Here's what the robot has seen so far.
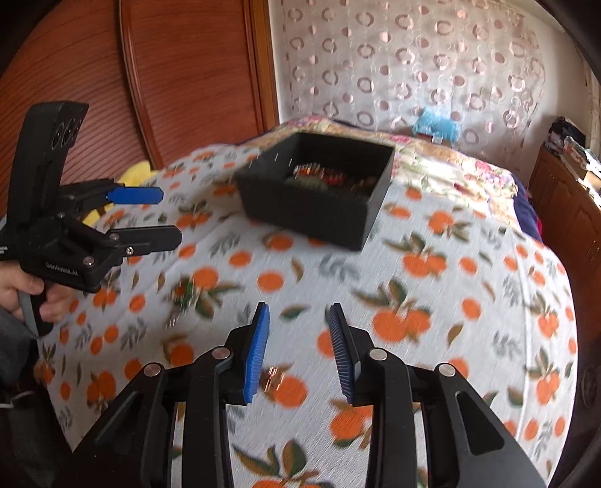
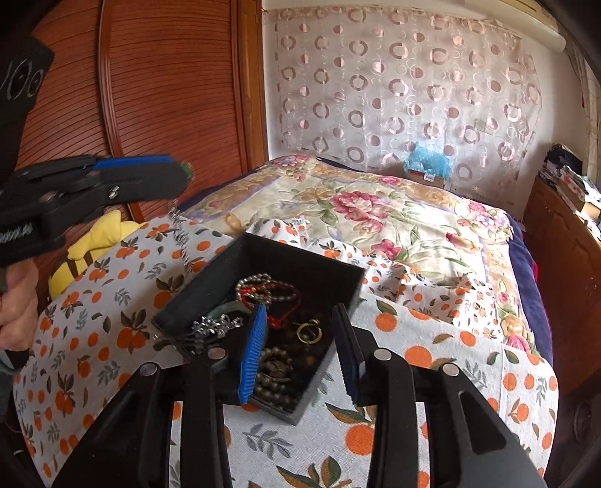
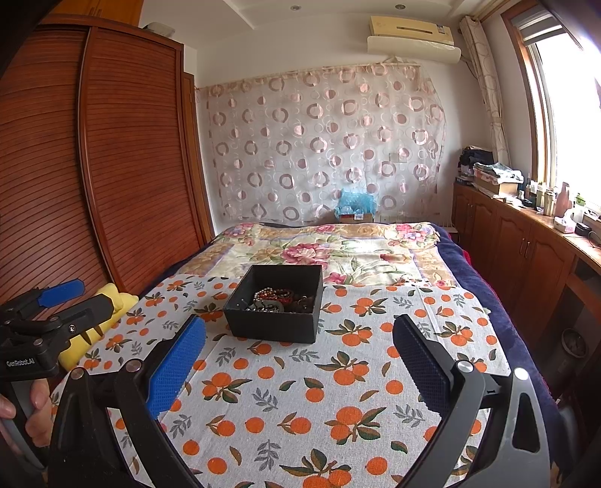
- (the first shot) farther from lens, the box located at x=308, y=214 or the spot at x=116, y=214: spot at x=116, y=214
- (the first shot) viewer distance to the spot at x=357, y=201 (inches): 6.2
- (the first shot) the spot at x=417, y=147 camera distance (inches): 40.4
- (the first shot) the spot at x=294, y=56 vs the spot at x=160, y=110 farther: spot at x=294, y=56
